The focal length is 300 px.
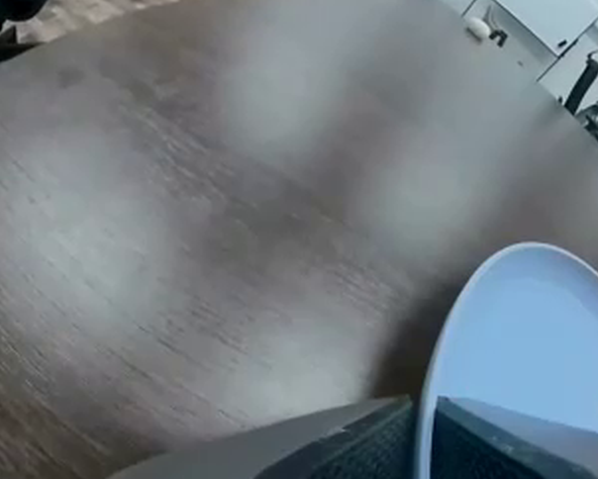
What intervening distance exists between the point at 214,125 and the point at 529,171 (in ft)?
1.033

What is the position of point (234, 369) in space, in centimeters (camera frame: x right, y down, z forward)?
(-2.4, 4.5, 10.5)

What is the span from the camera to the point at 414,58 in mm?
315

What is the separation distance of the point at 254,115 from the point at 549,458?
19.9 cm

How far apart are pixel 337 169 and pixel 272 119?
4.9cm

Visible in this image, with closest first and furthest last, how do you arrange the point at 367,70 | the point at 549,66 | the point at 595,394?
the point at 595,394 < the point at 367,70 < the point at 549,66

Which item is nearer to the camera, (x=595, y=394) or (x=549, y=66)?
(x=595, y=394)

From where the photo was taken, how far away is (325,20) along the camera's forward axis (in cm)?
28.8

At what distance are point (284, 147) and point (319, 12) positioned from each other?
23.8 centimetres

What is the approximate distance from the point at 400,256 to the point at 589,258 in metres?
0.252

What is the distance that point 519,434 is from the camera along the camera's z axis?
58 mm

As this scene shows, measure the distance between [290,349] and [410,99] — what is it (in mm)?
241

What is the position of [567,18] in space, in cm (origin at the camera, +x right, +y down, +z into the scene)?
(255.9, -249.5, 190.1)

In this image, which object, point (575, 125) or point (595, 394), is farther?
point (575, 125)

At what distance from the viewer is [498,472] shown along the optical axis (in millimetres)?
54

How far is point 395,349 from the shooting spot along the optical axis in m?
0.121

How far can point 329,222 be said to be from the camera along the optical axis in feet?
0.489

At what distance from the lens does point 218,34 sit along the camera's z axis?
0.693ft

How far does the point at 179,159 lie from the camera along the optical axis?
0.145m

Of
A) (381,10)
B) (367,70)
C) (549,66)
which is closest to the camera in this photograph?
(367,70)

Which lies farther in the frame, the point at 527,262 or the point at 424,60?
the point at 424,60

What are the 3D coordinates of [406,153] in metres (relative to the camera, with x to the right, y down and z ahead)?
(0.074, -0.063, 0.200)

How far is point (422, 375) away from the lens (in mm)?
117
